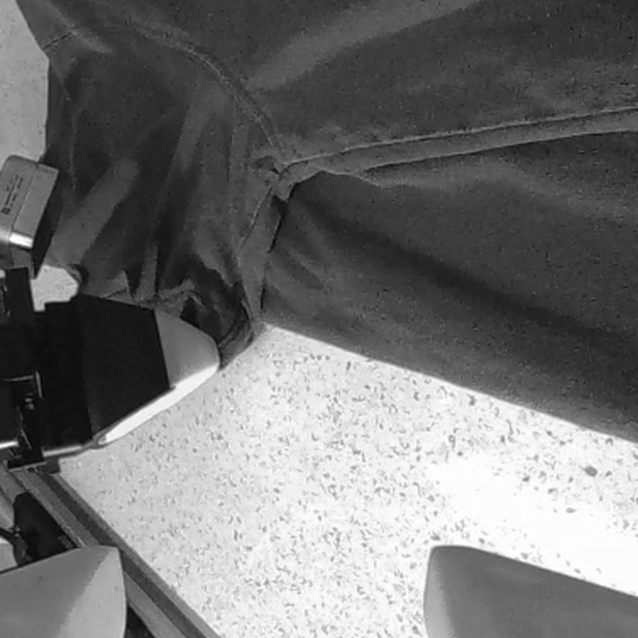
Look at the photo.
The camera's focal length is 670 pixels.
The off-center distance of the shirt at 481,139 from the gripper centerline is 71 millimetres right.
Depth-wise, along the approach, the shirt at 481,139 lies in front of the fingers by 160 millimetres.
